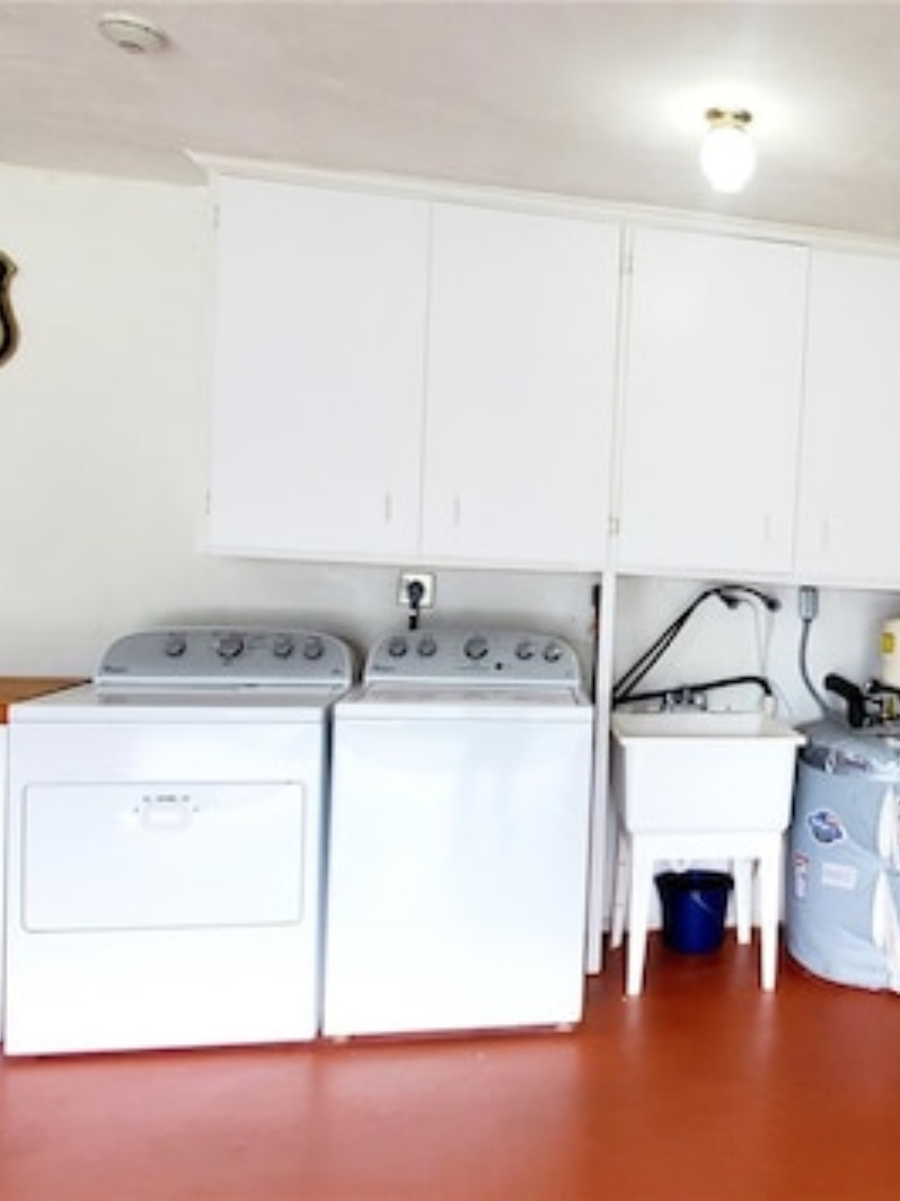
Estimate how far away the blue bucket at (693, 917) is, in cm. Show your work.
Edges: (693, 869), (693, 956)
Physical size ≈ 30.7 cm
Apparent size = 956 - 869 = 87 px
Focal length ≈ 850 px
Distance from the camera = focal length · physical size / apparent size = 850 · 30.7 / 87 = 299.9 cm
